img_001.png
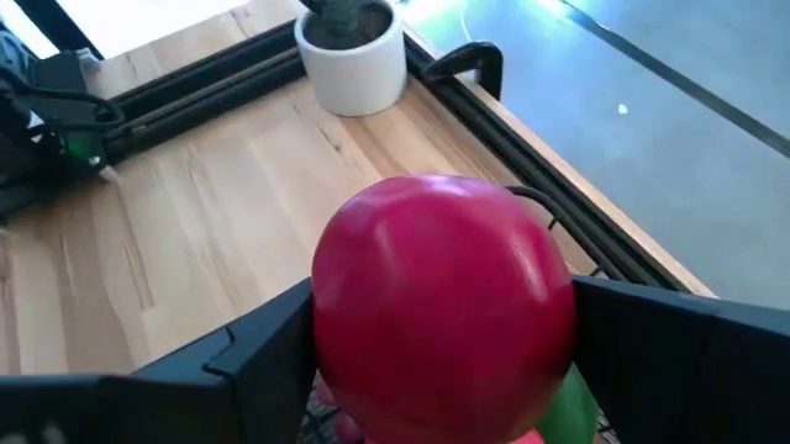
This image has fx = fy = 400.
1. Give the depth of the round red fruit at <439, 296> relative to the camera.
It's 8cm away.
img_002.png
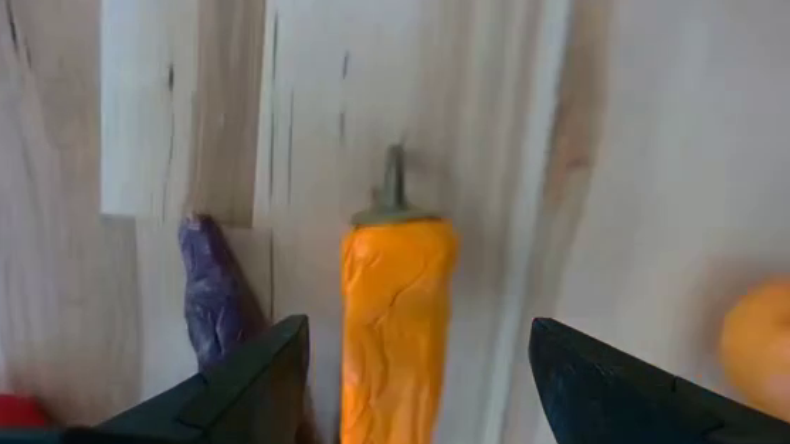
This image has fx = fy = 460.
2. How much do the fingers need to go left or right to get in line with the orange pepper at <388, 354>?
Just about 1cm to the left.
